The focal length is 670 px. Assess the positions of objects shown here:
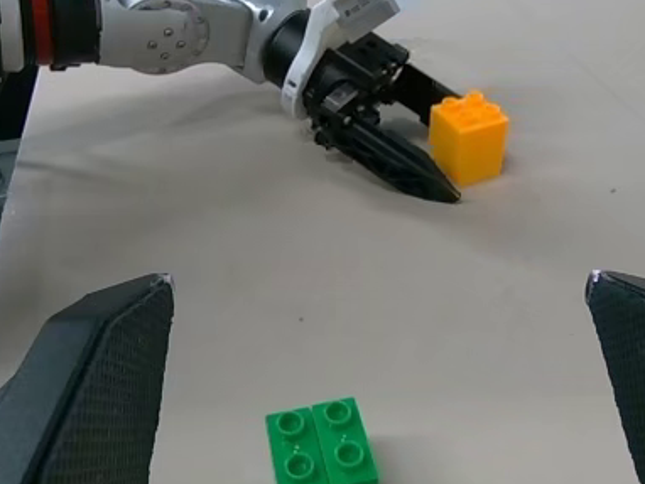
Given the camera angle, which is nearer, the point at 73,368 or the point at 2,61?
the point at 73,368

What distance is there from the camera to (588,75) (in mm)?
468

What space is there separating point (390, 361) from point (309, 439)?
0.068 m

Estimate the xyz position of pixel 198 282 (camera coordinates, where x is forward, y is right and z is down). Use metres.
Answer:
(0.317, -0.059, 0.019)

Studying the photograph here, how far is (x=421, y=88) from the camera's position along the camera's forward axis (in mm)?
391

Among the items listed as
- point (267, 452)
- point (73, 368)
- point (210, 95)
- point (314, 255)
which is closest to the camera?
point (73, 368)

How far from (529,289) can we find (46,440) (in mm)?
272

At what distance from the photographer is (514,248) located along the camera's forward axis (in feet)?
1.077

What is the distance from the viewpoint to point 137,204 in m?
0.363

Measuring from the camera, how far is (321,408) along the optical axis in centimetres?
22.5

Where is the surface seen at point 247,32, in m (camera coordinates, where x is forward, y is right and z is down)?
(0.385, -0.043, -0.122)

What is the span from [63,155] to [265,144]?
0.123 m

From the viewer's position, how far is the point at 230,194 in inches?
14.44

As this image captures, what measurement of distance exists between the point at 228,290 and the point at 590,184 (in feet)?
0.677

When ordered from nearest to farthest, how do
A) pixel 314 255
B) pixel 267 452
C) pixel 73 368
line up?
pixel 73 368, pixel 267 452, pixel 314 255

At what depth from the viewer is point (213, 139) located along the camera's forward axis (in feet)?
1.338

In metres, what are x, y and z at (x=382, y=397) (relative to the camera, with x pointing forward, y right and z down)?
(0.261, 0.023, 0.060)

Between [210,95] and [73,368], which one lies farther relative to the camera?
[210,95]

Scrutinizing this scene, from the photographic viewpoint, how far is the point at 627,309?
0.301ft

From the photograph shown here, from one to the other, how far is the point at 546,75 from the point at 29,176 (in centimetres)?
34.8

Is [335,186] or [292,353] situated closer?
[292,353]

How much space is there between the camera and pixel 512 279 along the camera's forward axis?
311 millimetres

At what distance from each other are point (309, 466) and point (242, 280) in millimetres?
124
